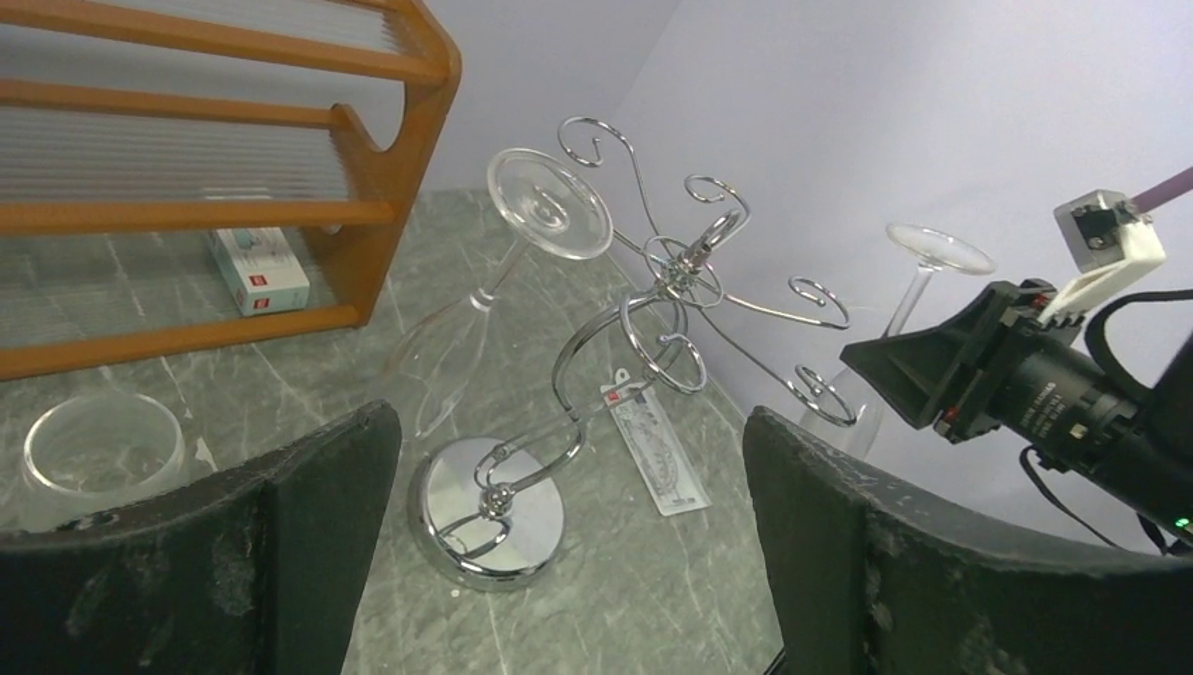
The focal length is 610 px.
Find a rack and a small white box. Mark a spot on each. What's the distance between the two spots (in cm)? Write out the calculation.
Rack: pixel (125, 161), depth ≈ 46.5 cm
Small white box: pixel (262, 273), depth ≈ 54.2 cm
Offset across the image ≈ 10.2 cm
Depth offset = 54.2 - 46.5 = 7.7 cm
Distance = sqrt(offset across the image^2 + depth offset^2) = sqrt(10.2^2 + 7.7^2) = 12.8 cm
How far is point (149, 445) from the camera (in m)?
0.31
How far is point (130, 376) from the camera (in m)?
0.48
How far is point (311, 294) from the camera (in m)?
0.61
